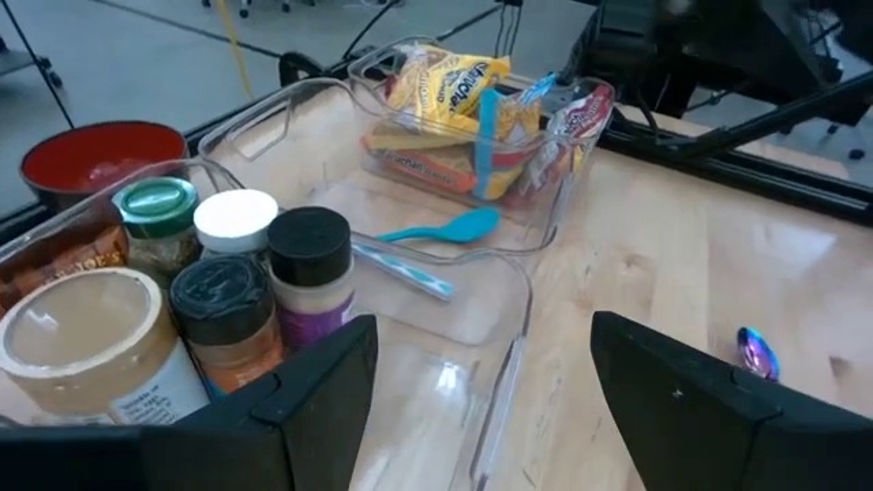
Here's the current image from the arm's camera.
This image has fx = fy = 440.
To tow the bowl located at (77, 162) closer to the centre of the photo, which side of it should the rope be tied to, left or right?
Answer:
right
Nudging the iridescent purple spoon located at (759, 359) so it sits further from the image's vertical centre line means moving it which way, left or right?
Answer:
right
